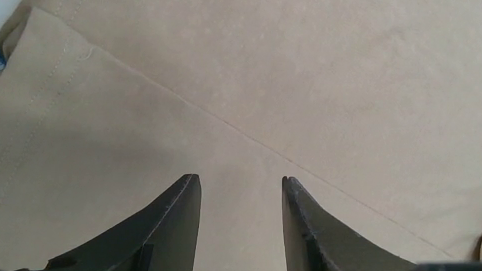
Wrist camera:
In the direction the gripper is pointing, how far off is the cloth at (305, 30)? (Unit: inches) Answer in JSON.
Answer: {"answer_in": 4.4}
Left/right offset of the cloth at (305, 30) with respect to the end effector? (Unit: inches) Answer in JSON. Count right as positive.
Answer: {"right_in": 1.4}
